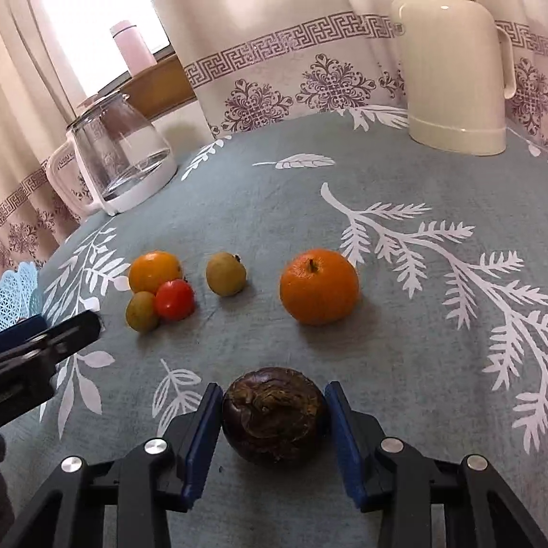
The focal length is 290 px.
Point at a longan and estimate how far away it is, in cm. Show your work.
Position in the image: (142, 310)
Opposite edges: (136, 292), (145, 334)
Span in the image = sqrt((145 - 136)^2 + (334 - 292)^2) = 43 px
Real span ≈ 2.9 cm
Distance = focal length * real span / span in the image = 290 * 2.9 / 43 = 19.6 cm
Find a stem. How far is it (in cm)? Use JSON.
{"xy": [312, 266], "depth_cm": 13.6}
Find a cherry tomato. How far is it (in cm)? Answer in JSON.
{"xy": [175, 300], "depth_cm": 18.1}
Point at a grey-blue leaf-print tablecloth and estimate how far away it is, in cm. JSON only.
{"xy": [420, 334], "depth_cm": 12.7}
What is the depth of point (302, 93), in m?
0.421
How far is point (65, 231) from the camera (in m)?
0.664
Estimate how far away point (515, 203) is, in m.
0.158
